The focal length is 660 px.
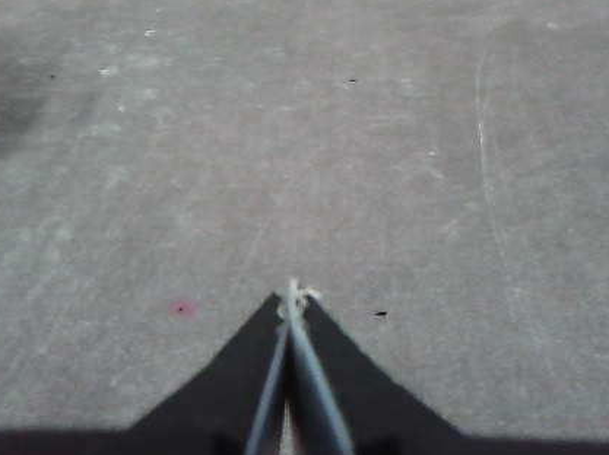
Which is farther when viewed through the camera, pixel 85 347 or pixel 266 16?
pixel 266 16

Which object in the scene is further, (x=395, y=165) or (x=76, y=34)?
(x=76, y=34)

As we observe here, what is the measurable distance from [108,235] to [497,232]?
20.1 cm

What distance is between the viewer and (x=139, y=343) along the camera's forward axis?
283 millimetres

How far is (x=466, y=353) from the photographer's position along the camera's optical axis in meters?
0.282

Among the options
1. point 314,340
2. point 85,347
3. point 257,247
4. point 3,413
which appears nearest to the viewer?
point 314,340

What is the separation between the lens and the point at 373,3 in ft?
2.037

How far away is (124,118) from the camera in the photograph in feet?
1.426

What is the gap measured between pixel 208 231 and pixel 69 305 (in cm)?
7.8

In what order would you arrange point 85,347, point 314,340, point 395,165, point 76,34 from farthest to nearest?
point 76,34 > point 395,165 > point 85,347 > point 314,340

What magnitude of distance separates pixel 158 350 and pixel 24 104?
0.827 ft

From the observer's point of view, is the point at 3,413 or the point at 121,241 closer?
the point at 3,413

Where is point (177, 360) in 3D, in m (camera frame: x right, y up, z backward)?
(-0.052, -0.055, -0.276)

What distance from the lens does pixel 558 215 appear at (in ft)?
1.179

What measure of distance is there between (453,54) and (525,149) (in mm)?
146

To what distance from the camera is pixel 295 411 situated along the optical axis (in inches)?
4.77

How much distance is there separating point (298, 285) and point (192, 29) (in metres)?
0.333

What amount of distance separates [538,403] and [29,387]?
19.9 cm

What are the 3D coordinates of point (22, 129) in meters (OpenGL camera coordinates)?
(-0.182, 0.064, -0.421)

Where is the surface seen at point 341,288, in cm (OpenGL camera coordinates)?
(1.7, -2.8, -31.1)

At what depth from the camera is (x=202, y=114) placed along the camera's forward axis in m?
0.441

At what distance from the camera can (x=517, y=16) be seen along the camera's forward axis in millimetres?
597

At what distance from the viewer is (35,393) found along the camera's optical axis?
0.861 ft
